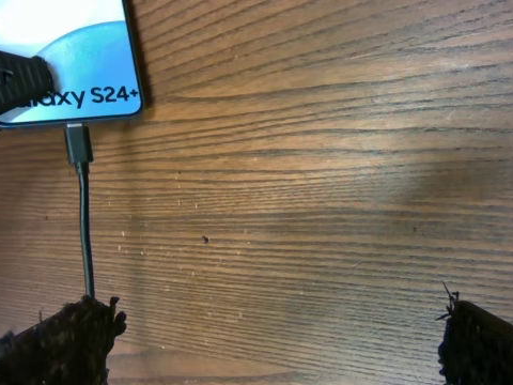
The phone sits 0.196 m from the gripper's fingertips.
